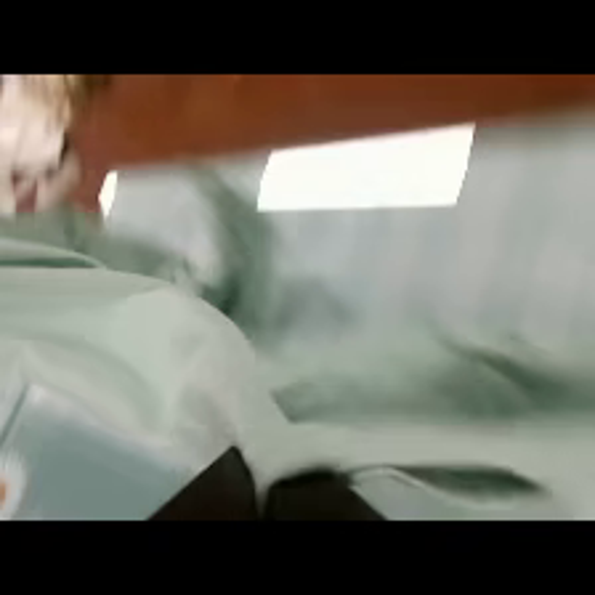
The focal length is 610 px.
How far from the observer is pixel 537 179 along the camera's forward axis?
0.521 meters

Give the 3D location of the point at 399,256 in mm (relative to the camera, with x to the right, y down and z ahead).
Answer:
(134, -71, 579)

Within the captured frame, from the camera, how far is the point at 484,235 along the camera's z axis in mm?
541

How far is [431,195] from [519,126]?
0.306 feet

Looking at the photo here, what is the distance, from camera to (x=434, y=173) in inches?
22.74

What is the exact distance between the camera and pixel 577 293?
1.591ft

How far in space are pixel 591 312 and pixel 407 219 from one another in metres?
0.184

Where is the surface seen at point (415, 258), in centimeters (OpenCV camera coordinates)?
(14.7, -6.7, 57.0)

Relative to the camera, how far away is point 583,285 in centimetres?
48.4

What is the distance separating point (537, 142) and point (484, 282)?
13.2cm

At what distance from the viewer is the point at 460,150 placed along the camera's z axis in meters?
0.569

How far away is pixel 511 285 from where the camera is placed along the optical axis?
0.516 metres

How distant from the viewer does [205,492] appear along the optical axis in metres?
0.144

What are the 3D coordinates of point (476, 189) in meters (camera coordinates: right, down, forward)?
(0.199, -0.128, 0.554)

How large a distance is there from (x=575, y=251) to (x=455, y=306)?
0.336 feet

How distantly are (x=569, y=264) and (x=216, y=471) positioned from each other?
0.436 metres

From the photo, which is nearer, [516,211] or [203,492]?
[203,492]

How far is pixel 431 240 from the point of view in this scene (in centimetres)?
56.6

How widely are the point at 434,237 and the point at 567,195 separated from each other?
11.3 cm
